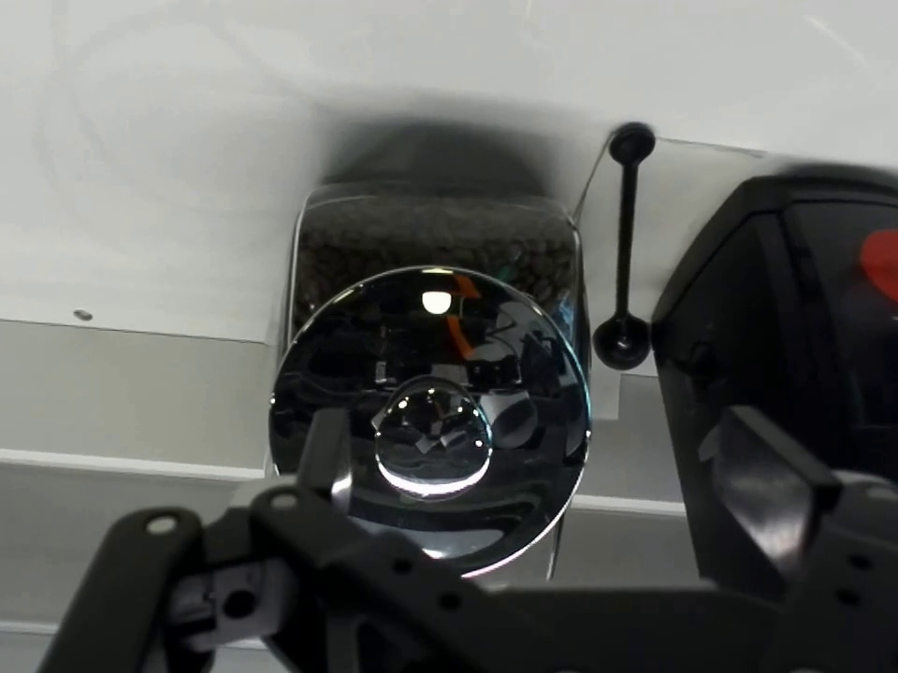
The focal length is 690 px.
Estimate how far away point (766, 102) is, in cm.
31.8
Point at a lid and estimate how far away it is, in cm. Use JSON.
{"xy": [430, 351], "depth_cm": 26.1}
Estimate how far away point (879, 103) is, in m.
0.314
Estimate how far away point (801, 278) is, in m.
0.315
